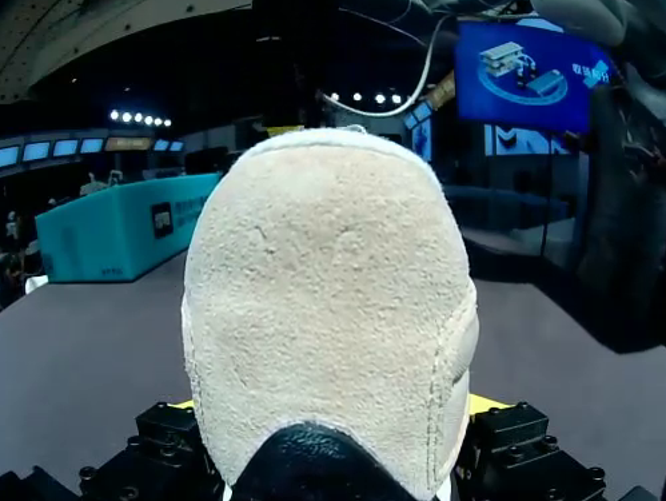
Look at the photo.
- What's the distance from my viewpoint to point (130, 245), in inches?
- That's 13.1in.
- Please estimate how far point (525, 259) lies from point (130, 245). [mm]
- My estimate is 593mm.
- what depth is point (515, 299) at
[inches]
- Depth: 9.6in.
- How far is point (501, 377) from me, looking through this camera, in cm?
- It's roughly 14.2cm from the lens.
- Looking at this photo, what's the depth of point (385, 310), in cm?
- It's roughly 5.1cm from the lens.
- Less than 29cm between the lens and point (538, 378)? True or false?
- true
